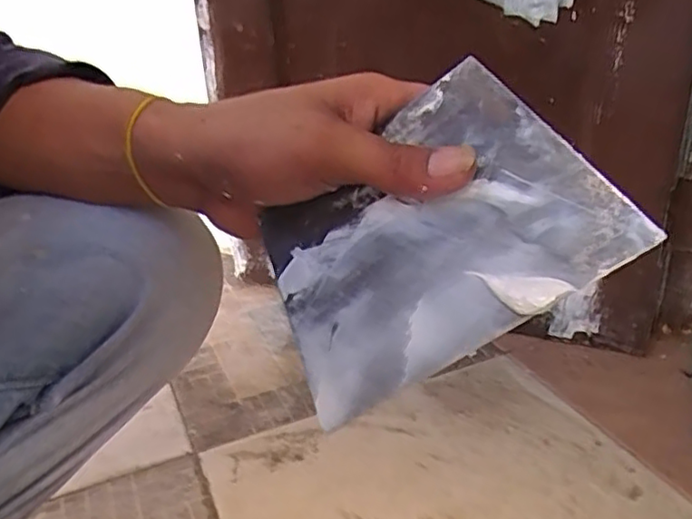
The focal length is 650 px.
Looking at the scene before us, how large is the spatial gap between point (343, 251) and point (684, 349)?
2.196 feet

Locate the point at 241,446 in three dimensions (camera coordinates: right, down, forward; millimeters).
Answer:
(-111, 199, 694)

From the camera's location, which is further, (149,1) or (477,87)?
(149,1)

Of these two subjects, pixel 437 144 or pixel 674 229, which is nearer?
pixel 437 144

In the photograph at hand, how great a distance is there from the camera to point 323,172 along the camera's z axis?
0.257m

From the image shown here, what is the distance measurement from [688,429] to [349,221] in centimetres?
57.7

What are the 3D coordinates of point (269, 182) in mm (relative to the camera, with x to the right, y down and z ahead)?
(-30, -30, 259)

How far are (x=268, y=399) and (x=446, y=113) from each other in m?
0.568

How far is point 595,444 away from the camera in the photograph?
2.194 feet

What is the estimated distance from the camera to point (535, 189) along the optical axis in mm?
249

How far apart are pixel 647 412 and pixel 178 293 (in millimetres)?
574

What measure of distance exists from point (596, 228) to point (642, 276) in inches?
22.15

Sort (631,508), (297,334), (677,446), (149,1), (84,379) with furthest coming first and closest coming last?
(149,1), (677,446), (631,508), (84,379), (297,334)

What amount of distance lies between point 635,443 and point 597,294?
0.185 metres

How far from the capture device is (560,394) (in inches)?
29.73

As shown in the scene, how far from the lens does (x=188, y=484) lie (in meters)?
0.648

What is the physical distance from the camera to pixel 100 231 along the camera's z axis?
32.4 cm

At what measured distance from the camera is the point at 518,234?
0.250m

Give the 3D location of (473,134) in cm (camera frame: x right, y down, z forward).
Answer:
(5.0, -4.9, 25.7)

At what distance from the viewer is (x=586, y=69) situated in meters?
0.709

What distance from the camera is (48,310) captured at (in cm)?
31.6

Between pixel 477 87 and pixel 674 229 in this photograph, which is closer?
pixel 477 87

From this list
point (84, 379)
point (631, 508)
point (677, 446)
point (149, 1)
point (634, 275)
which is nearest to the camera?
point (84, 379)
